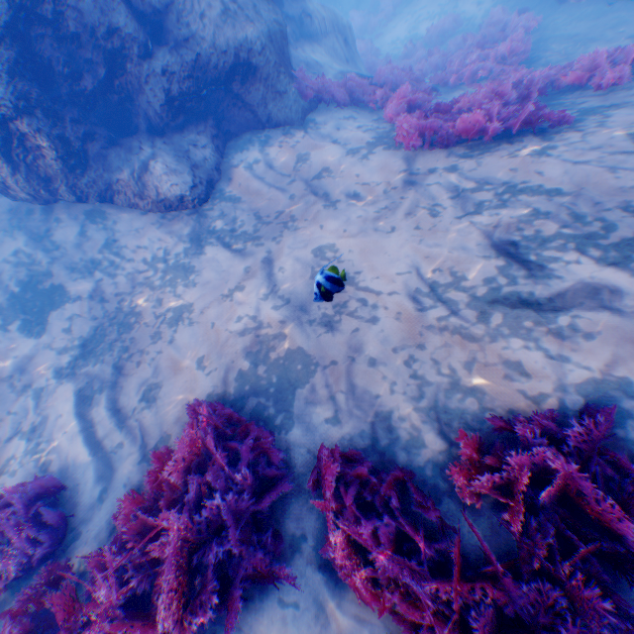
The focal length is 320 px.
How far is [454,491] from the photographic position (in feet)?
8.48

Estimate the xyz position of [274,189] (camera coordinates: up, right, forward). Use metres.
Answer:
(2.55, -0.84, 6.34)

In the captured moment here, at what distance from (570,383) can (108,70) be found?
8.40m

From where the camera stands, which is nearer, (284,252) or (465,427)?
(465,427)

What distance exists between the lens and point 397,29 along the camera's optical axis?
49.9 ft

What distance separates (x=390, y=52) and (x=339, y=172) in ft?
43.8

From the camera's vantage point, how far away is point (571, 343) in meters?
2.92

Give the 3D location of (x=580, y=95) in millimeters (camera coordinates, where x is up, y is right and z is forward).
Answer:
(4188, 4975, 5996)

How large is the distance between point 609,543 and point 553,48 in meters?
12.0

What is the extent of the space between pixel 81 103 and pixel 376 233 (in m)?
6.07

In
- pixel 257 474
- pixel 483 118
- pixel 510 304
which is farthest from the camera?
pixel 483 118

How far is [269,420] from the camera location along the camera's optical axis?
11.5ft

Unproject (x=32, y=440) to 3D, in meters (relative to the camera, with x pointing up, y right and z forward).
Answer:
(-1.80, -4.15, 4.62)

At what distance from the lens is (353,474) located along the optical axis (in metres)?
2.69

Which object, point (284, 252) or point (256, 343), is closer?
point (256, 343)

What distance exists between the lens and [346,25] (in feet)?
34.7

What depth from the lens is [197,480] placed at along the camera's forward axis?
9.76 ft

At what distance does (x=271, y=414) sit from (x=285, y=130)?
6639 millimetres

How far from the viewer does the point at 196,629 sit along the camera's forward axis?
2.24m

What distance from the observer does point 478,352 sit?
10.4 feet

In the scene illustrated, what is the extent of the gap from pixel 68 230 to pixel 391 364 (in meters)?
7.19

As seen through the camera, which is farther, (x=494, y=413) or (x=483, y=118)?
(x=483, y=118)

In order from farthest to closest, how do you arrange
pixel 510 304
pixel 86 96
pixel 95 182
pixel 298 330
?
pixel 95 182, pixel 86 96, pixel 298 330, pixel 510 304
